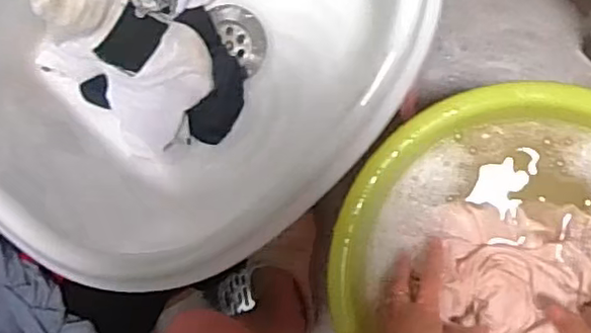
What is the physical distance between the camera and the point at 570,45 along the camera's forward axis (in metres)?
0.847

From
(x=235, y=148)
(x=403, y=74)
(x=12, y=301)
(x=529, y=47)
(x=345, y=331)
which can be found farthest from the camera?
(x=529, y=47)

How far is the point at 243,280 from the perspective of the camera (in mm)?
956

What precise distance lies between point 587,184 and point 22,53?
568 mm

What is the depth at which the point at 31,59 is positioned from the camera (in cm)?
67.7

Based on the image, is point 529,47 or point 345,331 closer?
point 345,331

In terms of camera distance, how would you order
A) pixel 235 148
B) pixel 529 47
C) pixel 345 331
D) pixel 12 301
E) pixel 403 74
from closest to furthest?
pixel 403 74 → pixel 345 331 → pixel 12 301 → pixel 235 148 → pixel 529 47

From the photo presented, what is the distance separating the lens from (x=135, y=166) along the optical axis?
710 mm

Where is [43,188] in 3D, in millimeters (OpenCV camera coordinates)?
(-275, 26, 716)

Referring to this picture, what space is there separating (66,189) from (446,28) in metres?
0.531

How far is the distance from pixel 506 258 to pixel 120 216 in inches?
16.91

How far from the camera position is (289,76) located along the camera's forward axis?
2.328 feet

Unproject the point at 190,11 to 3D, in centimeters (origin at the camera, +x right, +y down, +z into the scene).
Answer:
(-11.3, -16.8, 71.2)

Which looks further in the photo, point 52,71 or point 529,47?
point 529,47

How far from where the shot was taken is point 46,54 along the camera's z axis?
2.188 ft

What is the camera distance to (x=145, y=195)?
0.717 meters

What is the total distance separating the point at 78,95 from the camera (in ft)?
2.293

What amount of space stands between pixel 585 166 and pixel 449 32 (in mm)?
359

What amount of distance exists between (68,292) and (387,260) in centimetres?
32.1

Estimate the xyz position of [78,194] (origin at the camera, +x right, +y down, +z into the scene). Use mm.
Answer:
(-244, 33, 737)

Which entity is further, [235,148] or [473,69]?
[473,69]

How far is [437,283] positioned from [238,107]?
0.987 feet

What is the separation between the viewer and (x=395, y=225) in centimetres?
60.0
